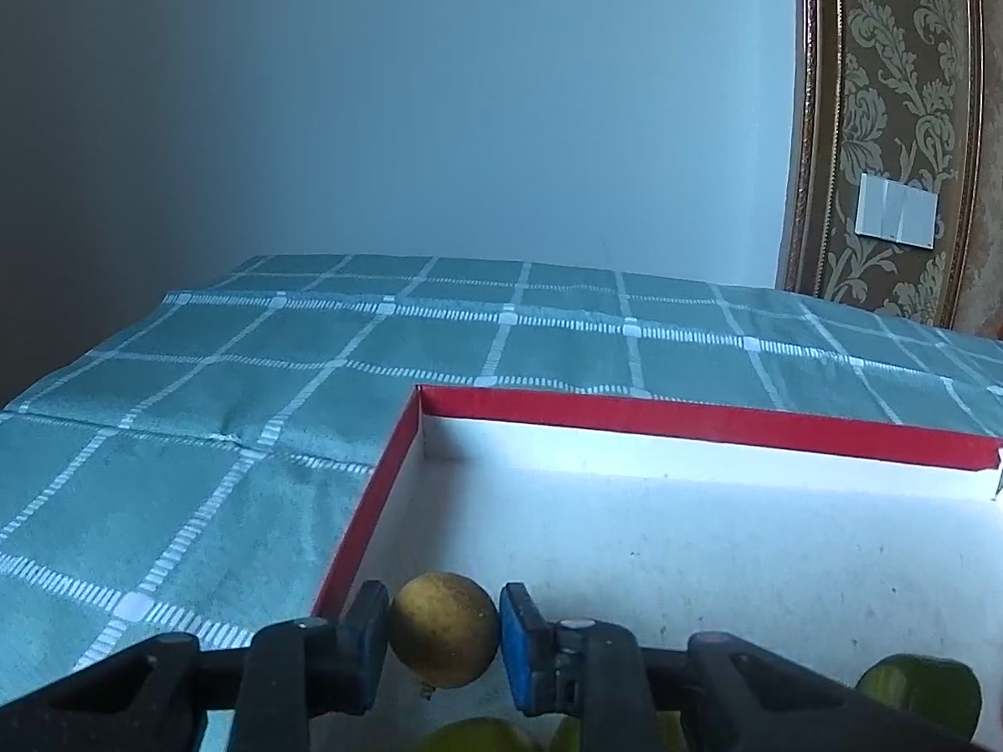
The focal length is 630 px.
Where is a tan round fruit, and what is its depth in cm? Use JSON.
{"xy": [444, 617], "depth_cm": 13.9}
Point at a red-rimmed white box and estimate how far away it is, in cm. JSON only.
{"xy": [843, 546], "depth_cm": 21.8}
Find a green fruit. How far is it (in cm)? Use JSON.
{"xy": [475, 742], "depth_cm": 12.0}
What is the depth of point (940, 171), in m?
0.66
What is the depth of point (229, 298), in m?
0.49
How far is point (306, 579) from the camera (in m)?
0.21
